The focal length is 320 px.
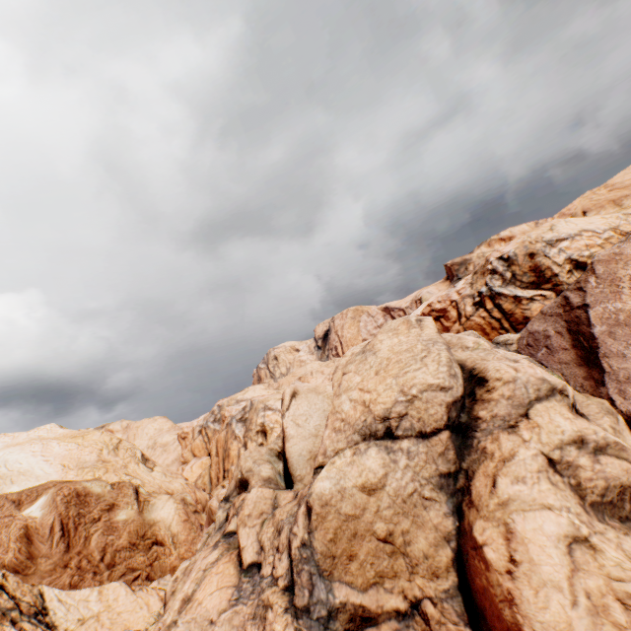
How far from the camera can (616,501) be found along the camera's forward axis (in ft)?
10.4

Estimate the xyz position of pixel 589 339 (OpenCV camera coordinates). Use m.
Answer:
(4.86, 0.43, 5.60)

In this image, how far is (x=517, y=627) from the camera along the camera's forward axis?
3.00 meters

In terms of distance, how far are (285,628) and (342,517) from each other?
1.62m

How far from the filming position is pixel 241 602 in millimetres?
5234

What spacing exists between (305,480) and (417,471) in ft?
12.0

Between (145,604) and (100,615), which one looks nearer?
(100,615)

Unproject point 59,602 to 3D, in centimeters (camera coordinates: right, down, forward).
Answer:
(-1721, 1933, 2122)

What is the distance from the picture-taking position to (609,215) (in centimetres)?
5078

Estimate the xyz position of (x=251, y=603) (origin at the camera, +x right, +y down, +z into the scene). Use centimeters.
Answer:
(-103, 469, 513)

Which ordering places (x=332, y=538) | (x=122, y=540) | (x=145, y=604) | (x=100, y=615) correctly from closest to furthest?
(x=332, y=538)
(x=100, y=615)
(x=145, y=604)
(x=122, y=540)

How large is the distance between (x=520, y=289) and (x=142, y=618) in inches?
2417

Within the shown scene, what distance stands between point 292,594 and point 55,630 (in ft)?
88.0

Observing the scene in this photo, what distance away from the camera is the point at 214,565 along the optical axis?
6086 millimetres

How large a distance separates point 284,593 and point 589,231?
63507mm

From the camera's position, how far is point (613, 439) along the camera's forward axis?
11.2 ft

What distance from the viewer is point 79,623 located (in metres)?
20.8

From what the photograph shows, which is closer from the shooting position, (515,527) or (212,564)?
(515,527)

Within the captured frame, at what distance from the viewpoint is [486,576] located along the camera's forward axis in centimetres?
341

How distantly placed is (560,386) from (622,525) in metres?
1.50

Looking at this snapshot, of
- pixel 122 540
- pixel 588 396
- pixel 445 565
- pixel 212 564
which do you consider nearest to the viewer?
pixel 445 565

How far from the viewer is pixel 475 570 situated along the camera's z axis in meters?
3.58
